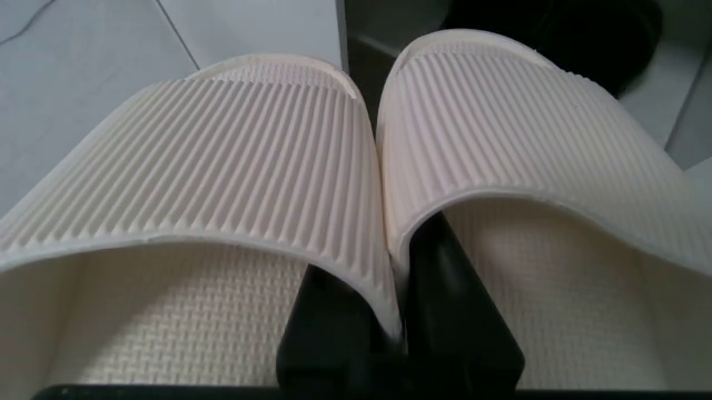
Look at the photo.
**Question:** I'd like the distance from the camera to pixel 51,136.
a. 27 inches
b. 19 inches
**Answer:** a.

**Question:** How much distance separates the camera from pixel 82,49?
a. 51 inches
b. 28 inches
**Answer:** b.

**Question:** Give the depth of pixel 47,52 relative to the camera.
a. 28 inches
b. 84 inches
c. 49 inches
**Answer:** a.

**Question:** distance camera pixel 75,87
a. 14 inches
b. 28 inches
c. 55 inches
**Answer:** b.

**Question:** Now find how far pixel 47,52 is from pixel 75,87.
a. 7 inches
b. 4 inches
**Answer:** b.

